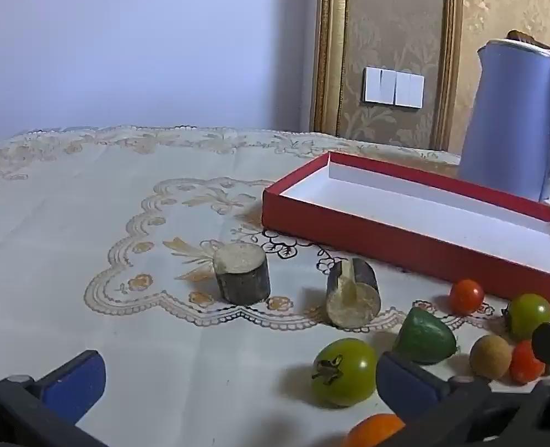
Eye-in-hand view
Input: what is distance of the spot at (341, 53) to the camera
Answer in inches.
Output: Roughly 37in
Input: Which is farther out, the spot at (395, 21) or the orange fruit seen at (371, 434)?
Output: The spot at (395, 21)
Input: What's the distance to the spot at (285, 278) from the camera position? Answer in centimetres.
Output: Roughly 30cm
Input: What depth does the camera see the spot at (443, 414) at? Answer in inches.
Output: Roughly 3in
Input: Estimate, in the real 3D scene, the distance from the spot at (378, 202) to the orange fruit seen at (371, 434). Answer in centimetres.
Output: Roughly 34cm
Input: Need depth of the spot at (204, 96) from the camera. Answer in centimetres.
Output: Roughly 102cm
